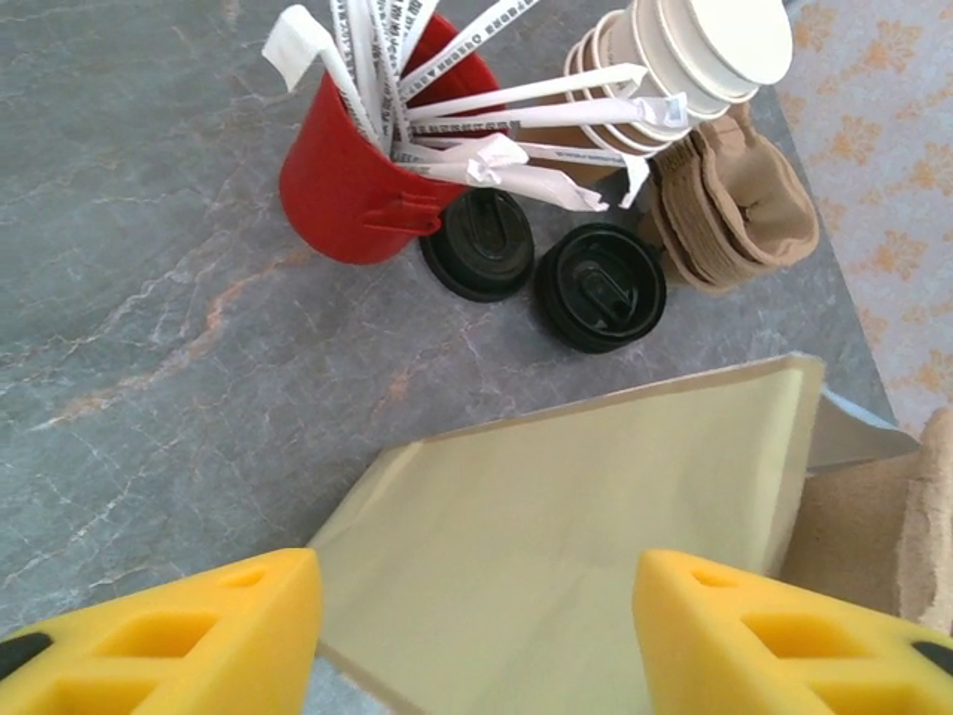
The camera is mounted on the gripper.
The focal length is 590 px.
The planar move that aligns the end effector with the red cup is 6.5 centimeters to the left and 1.2 centimeters up.
